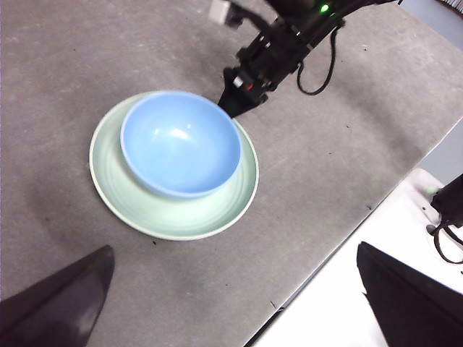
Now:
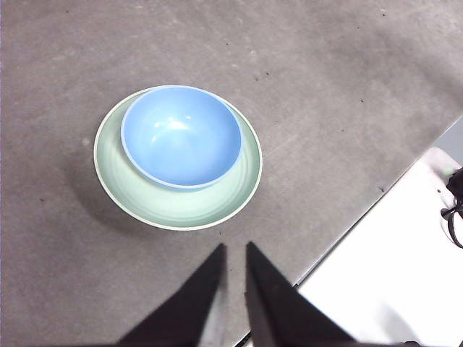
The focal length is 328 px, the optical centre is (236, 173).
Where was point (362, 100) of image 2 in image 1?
[347, 126]
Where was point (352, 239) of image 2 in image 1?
[343, 255]
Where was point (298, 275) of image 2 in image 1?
[291, 290]
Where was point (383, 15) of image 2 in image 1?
[365, 50]
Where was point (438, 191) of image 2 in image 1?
[423, 208]
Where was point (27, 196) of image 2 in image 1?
[34, 216]
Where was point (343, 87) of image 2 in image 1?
[329, 114]
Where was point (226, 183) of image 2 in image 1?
[221, 202]
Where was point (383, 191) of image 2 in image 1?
[370, 209]
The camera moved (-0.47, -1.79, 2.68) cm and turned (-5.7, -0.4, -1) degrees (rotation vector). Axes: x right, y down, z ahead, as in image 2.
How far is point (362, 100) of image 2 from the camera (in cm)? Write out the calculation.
In image 1: (347, 126)
Lens distortion: small
Without the rotation = (347, 126) rotated by (5.7, 0.4, 1) degrees = (353, 94)
Disparity in x = 353 - 362 = -9 px, too small to triangulate
Depth by eye ≈ 55.1 cm
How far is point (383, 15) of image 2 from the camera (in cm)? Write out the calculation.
In image 1: (365, 50)
Lens distortion: small
Without the rotation = (365, 50) rotated by (5.7, 0.4, 1) degrees = (376, 13)
Disparity in x = 376 - 383 = -7 px, too small to triangulate
Depth by eye ≈ 68.1 cm
